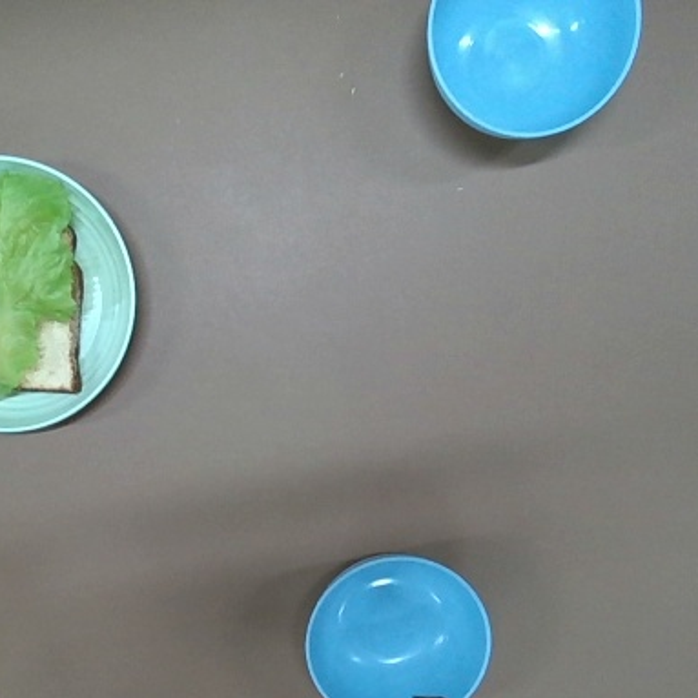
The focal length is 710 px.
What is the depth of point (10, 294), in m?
0.50
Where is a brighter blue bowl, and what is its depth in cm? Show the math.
Pixel: (525, 68)
Edges: (432, 69), (627, 69)
Size in the image = 627 - 432 = 195 px
True size: about 12.5 cm
Distance from the camera = focal length * true size / size in the image = 710 * 12.5 / 195 = 45.5 cm
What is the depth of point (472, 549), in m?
0.56
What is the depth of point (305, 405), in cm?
54.4
